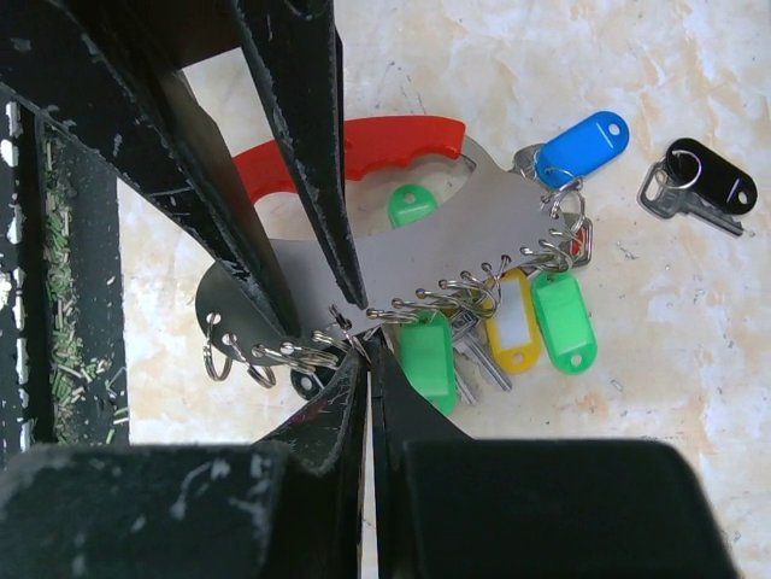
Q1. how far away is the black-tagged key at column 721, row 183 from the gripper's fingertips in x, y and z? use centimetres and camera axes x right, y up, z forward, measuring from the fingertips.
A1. 16.0, 7.1, 6.8

